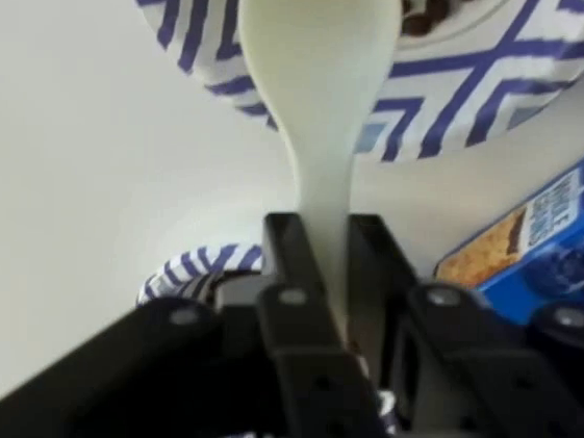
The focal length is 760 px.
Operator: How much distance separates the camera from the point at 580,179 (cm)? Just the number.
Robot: 25.9
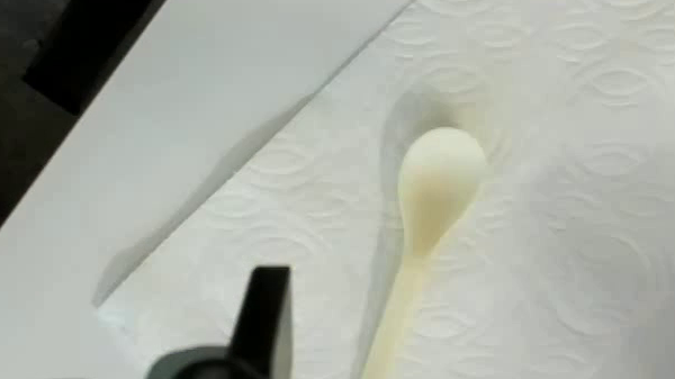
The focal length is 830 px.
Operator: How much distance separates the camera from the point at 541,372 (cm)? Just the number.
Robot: 37.6
